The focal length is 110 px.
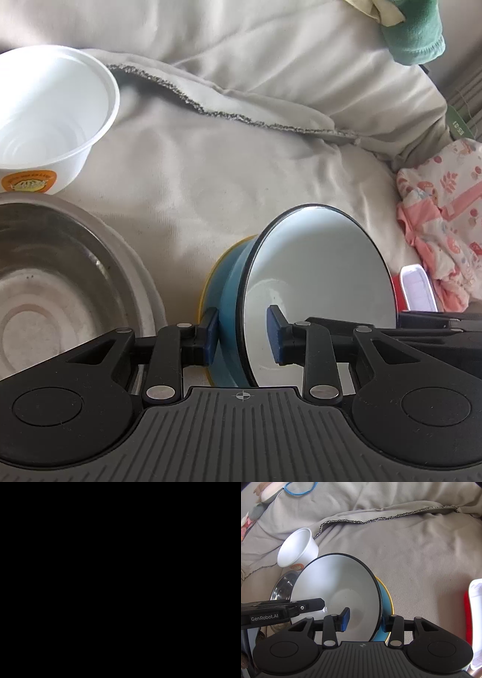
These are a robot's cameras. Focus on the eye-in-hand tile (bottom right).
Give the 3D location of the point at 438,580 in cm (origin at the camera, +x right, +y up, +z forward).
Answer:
(15.3, 0.8, 19.2)

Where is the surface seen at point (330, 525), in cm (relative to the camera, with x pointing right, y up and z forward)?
(-12.9, 23.0, 38.7)

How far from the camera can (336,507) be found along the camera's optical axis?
36.9 centimetres

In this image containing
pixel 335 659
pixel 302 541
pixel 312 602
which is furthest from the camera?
pixel 302 541

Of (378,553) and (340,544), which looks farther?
(340,544)

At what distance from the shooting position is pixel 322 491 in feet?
0.988

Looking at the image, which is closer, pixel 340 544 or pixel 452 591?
pixel 452 591

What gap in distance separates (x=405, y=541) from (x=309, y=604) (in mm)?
253

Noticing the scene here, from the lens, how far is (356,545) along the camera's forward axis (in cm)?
30.0

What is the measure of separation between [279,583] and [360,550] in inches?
10.31

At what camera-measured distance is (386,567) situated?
0.242 metres

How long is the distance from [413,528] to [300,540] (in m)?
0.353

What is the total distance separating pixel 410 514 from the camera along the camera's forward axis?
28.5cm

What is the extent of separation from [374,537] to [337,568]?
0.189m

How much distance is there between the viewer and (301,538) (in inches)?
12.07

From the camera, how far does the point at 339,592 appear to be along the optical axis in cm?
17.5

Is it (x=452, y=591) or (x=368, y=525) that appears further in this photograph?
(x=368, y=525)

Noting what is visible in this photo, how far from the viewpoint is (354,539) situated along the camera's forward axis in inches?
12.43

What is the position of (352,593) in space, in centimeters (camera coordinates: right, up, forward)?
(-1.7, -1.3, 16.8)

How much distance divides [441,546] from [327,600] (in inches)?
11.07

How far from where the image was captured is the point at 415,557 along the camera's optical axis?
0.229 m

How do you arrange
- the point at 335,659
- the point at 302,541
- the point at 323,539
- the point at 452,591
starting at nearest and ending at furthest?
the point at 335,659
the point at 452,591
the point at 302,541
the point at 323,539

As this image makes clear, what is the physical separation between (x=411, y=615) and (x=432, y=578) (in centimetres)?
8.7
